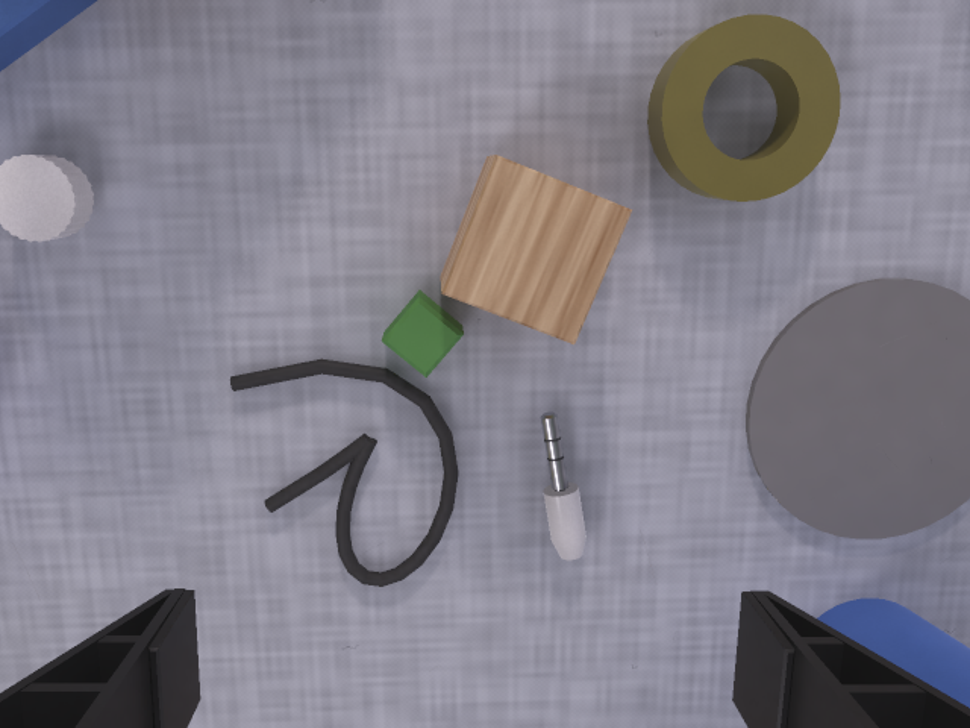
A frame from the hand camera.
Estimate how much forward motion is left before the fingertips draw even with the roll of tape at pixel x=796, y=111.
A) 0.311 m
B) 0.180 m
B)

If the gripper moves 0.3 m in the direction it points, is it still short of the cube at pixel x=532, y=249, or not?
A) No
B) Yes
A)

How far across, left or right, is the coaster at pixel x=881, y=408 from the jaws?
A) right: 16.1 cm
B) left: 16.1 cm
A)

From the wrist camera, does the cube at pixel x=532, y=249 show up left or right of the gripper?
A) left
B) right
B)

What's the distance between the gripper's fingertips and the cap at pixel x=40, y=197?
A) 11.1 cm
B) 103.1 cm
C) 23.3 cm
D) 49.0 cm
C)

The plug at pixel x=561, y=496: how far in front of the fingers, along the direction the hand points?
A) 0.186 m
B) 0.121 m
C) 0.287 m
A)

